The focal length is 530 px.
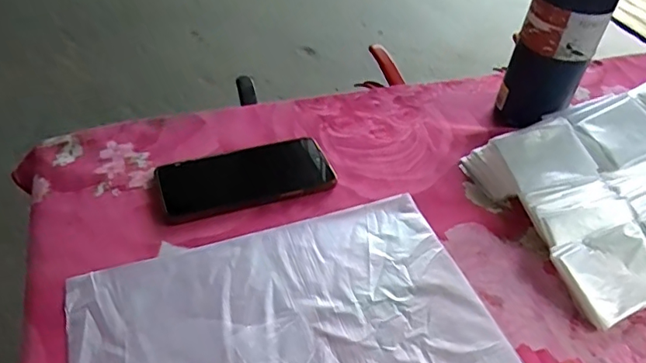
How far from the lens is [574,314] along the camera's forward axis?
0.421m

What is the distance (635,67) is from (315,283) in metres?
0.570

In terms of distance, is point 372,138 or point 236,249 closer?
point 236,249

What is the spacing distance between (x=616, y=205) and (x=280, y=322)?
0.311 metres

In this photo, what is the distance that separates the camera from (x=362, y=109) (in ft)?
1.958

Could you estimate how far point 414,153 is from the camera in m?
0.551

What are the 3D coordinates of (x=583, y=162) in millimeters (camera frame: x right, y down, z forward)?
(248, -18, 505)

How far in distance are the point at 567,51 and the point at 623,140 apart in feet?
0.342

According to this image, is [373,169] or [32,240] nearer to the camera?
[32,240]

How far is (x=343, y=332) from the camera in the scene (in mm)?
399

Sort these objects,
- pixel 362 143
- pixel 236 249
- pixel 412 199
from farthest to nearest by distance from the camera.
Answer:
1. pixel 362 143
2. pixel 412 199
3. pixel 236 249

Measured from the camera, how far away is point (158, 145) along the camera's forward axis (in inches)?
20.52

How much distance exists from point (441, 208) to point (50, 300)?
337mm

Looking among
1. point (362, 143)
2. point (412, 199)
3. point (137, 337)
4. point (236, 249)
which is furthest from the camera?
point (362, 143)

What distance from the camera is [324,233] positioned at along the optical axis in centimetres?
46.6

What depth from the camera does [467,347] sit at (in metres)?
0.393

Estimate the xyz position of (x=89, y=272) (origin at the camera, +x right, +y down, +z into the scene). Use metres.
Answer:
(-0.185, 0.072, 0.421)

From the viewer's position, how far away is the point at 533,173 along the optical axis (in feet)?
1.609

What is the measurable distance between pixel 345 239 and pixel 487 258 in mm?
123

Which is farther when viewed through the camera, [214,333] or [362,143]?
[362,143]

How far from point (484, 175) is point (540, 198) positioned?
60 mm

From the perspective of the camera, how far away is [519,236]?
0.477 metres

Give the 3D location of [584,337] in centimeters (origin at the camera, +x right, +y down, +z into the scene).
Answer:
(19.9, 11.9, 40.6)
